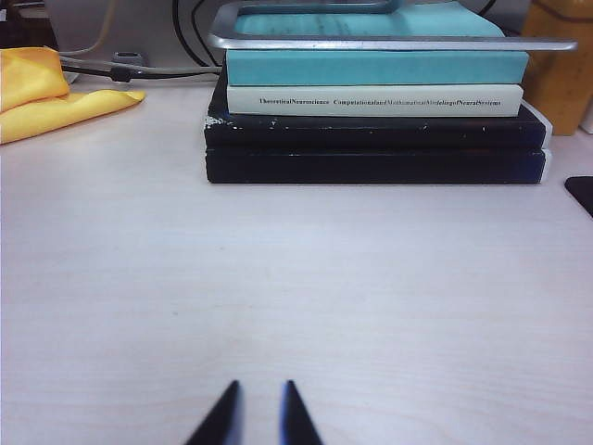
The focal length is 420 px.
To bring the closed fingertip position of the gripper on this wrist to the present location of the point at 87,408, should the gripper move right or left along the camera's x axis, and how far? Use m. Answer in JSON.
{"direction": "left", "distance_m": 0.095}

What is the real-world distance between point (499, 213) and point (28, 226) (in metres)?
0.364

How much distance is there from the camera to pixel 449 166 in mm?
368

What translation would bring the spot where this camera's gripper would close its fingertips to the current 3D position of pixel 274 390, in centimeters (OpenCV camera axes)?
(-0.5, 4.9, 12.0)

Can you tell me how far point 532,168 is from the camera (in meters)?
0.371

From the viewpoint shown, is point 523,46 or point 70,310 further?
point 523,46

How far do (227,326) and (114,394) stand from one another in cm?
6.6

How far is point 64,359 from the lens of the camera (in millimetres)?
227

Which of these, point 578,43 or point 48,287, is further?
point 578,43

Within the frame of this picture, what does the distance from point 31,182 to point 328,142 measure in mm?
256

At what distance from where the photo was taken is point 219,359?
229 mm

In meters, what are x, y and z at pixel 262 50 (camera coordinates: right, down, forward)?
(-0.032, -0.141, 0.349)

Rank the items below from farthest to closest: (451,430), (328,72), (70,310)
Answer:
1. (328,72)
2. (70,310)
3. (451,430)

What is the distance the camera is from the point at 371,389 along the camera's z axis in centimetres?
21.8

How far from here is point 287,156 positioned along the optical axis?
35.6 centimetres

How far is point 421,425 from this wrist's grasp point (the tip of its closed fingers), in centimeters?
14.1

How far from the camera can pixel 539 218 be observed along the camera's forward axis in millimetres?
340

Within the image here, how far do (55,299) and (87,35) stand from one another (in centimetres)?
42.9

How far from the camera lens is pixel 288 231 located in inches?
12.51

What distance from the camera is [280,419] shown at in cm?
20.5

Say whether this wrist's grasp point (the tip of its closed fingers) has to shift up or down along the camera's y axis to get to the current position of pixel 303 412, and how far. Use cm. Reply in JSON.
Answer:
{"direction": "down", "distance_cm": 5.5}

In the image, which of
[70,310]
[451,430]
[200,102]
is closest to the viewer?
[451,430]

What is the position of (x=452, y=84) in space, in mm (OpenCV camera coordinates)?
(131, -118, 368)

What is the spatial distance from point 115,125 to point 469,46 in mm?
356

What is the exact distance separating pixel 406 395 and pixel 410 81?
260mm

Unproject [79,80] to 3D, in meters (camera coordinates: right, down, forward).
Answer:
(-0.288, -0.182, 0.547)

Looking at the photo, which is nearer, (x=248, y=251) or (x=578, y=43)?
(x=248, y=251)
